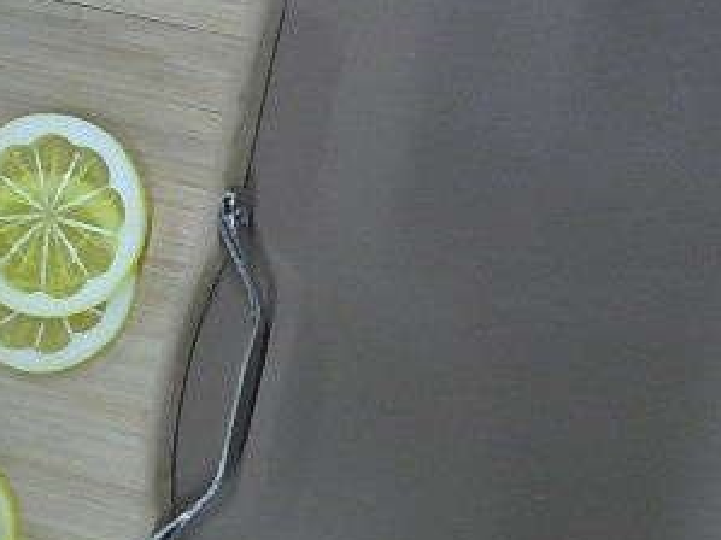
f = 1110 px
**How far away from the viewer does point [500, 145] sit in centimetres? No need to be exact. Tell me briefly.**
From the viewpoint of this photo, point [500, 145] is 32 cm away.

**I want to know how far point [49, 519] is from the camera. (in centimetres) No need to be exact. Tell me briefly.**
The camera is separated from point [49, 519] by 34 cm.

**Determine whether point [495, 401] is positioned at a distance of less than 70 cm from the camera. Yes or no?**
yes

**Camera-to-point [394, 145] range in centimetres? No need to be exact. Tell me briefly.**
The estimated depth of point [394, 145] from the camera is 33 cm.

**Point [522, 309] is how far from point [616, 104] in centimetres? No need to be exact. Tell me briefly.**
In the real scene, point [616, 104] and point [522, 309] are separated by 6 cm, point to point.

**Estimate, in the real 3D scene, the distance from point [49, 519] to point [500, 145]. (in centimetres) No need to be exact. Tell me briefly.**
The vector from point [49, 519] to point [500, 145] has a length of 17 cm.

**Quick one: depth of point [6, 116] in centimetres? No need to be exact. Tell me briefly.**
Point [6, 116] has a depth from the camera of 34 cm.

